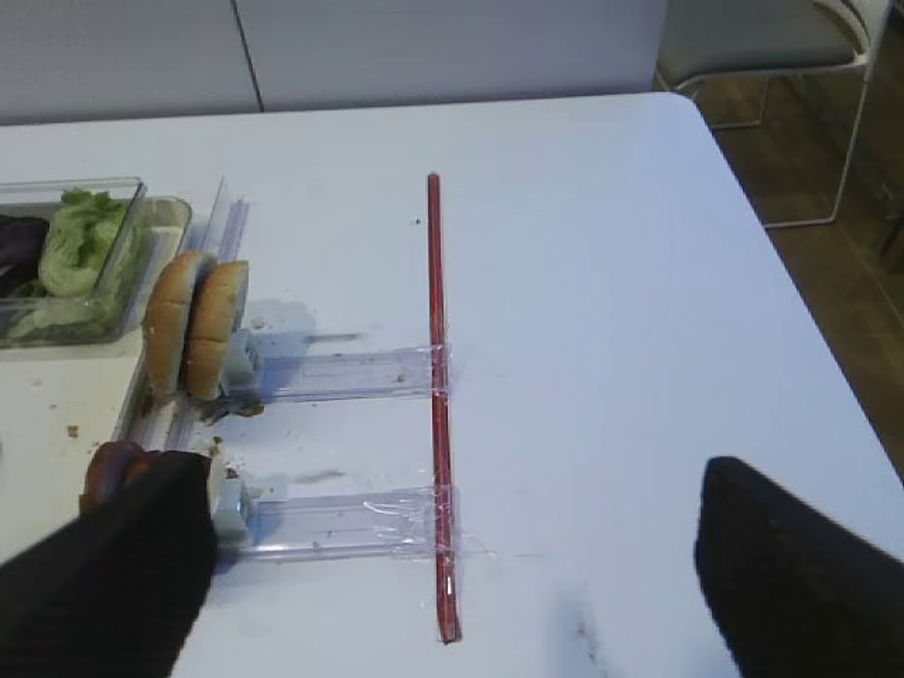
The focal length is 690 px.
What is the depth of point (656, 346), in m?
0.486
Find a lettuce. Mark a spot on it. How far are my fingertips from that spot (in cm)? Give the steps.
Where the fingertips would meet: pixel (454, 508), depth ~ 11.9 cm
Lettuce: pixel (86, 225), depth ~ 51.9 cm
Forward = object depth - fingertip depth = 51.9 - 11.9 = 40.0 cm
Right of the fingertips ~ -27.5 cm
Down from the fingertips ~ -10.2 cm
Distance = sqrt(forward**2 + right**2 + down**2) = sqrt(40.0**2 + (-27.5)**2 + (-10.2)**2) = 49.6 cm
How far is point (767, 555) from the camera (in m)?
0.095
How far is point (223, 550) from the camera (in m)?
0.385
